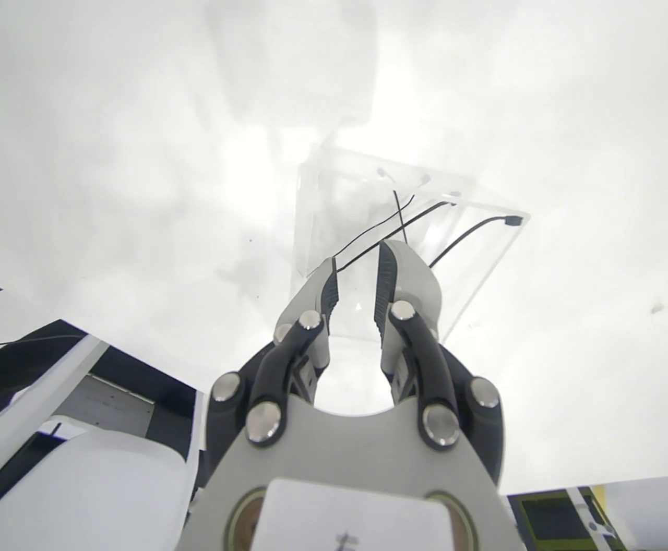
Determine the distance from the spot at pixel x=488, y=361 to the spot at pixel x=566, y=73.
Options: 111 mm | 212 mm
212 mm
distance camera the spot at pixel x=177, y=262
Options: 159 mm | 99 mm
159 mm
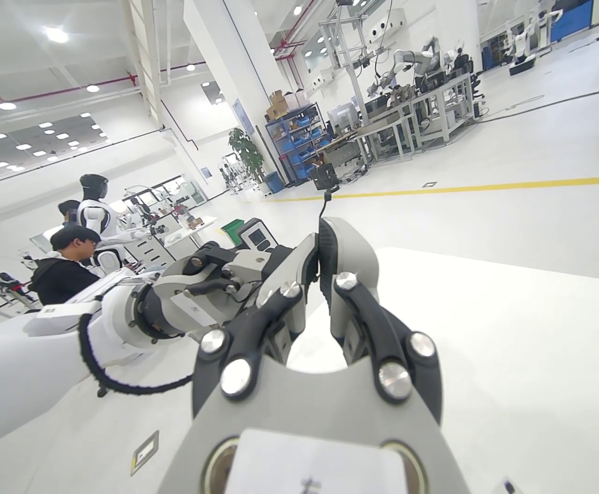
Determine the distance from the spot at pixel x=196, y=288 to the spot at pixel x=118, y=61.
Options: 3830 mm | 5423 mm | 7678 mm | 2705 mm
7678 mm
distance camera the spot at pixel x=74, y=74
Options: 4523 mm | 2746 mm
4523 mm
